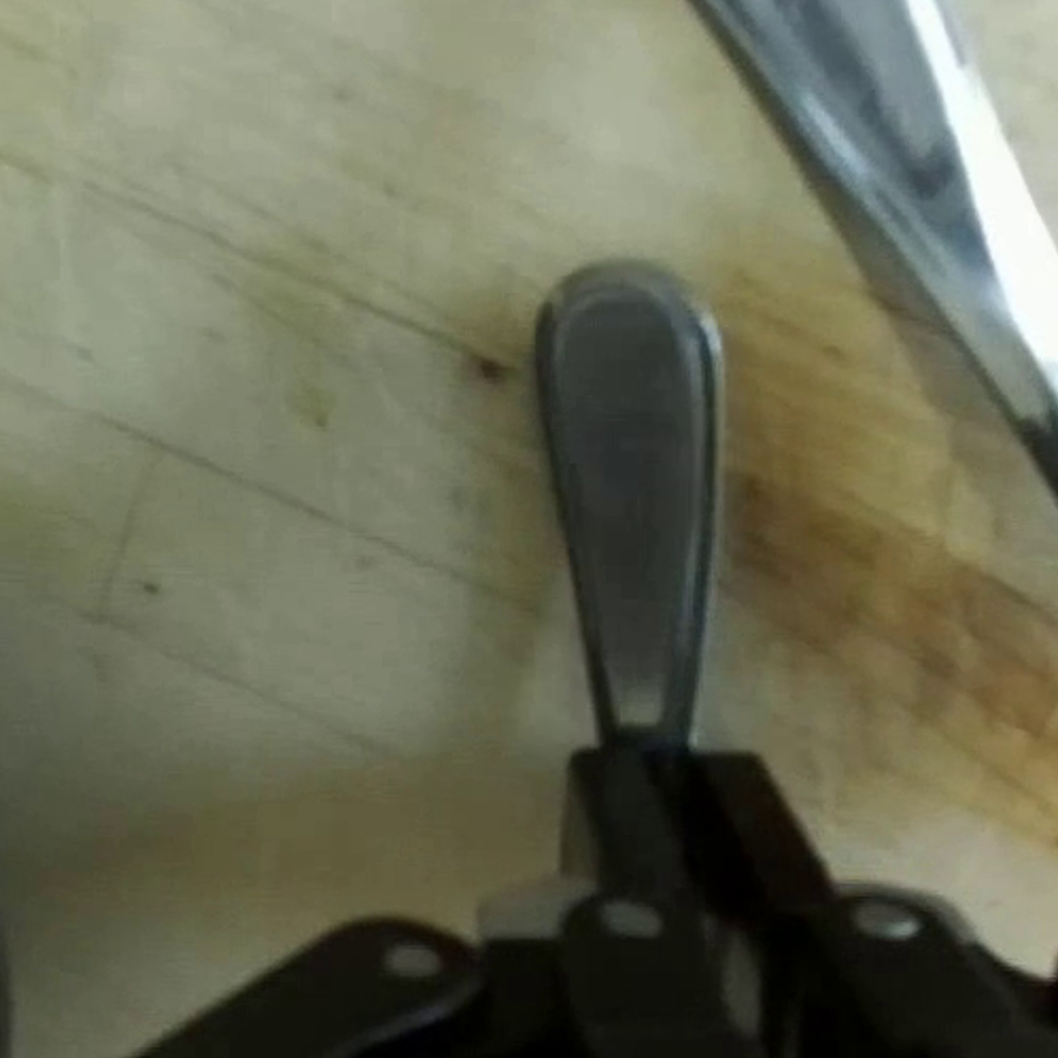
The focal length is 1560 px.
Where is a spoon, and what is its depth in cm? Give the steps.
Pixel: (640, 493)
Opposite edges: (557, 504), (721, 504)
Apparent size = 721 − 557 = 164 px
Physical size ≈ 1.7 cm
Distance = focal length × physical size ÷ apparent size = 1560 × 1.7 ÷ 164 = 16.2 cm
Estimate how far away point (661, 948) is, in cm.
12.2
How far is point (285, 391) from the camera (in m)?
0.17
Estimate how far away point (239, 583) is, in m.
0.18
